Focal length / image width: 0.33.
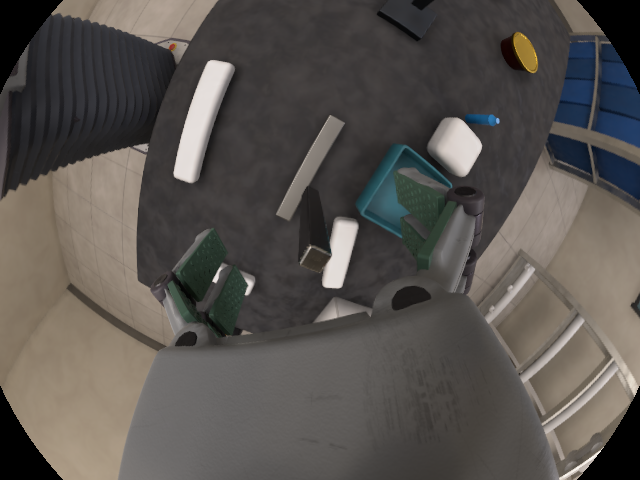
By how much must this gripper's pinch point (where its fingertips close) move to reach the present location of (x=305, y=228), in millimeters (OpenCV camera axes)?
(-3, -4, -4)

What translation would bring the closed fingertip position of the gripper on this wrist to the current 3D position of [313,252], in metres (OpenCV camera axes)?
(0.002, 0.009, -0.025)

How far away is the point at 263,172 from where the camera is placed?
1.143ft

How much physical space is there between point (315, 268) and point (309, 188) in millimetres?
110

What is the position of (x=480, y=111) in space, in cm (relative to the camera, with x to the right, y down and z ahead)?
(33.8, -27.1, 29.7)

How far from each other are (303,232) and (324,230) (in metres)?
0.013

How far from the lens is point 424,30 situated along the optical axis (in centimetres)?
20.8

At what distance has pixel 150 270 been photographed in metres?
0.431

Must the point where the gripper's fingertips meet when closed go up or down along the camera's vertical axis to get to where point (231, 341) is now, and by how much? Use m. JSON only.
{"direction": "down", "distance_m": 0.029}

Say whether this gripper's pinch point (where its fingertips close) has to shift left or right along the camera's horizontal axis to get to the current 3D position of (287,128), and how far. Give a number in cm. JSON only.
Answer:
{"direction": "left", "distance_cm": 4.8}

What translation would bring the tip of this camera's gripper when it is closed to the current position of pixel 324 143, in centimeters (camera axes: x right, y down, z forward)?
(1.3, -15.3, 18.9)

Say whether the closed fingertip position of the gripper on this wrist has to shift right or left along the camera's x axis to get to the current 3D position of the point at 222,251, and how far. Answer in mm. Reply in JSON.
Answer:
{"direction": "left", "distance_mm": 57}

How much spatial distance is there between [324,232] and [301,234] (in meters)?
0.014

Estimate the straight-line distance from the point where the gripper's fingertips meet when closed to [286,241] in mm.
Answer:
294

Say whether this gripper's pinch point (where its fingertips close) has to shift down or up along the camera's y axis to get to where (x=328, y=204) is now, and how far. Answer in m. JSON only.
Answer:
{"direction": "up", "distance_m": 0.062}

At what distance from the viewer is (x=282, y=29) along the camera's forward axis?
0.224m

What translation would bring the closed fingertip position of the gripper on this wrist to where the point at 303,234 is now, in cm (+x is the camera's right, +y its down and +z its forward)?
(-0.4, 0.0, -0.6)

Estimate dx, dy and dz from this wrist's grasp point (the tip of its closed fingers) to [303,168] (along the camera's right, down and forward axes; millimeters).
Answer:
(-22, -115, 207)

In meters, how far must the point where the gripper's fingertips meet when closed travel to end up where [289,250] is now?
0.304

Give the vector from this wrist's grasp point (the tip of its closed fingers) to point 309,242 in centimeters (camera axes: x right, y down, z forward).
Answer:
(0.0, 0.4, -2.4)
